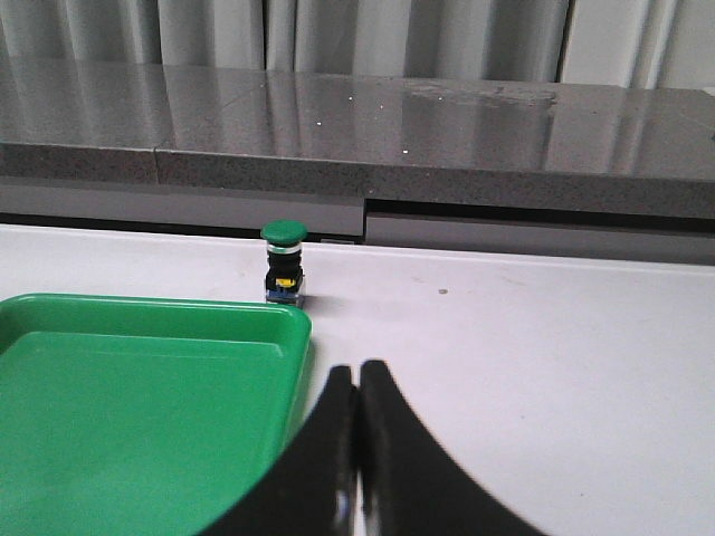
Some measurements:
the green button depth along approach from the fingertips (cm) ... 34
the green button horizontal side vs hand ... left
